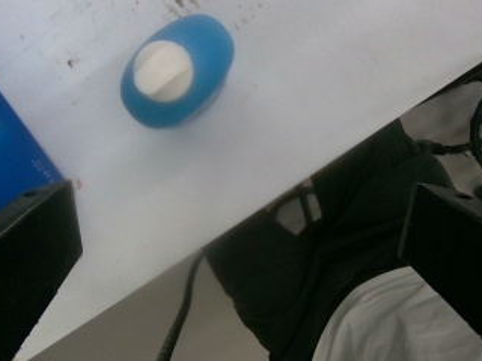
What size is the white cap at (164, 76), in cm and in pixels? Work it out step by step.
Real size ≈ 3.3 cm
Edge pixels: (164, 41), (164, 101)
Size in the image = 101 - 41 = 60 px
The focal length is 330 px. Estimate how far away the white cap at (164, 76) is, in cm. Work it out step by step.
Depth = focal length × real size / size in the image = 330 × 3.3 / 60 = 18.1 cm
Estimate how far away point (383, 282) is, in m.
0.470
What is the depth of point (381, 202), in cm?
49.9
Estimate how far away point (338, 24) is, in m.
0.348
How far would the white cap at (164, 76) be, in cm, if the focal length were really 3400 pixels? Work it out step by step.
Depth = focal length × real size / size in the image = 3400 × 3.3 / 60 = 187.0 cm
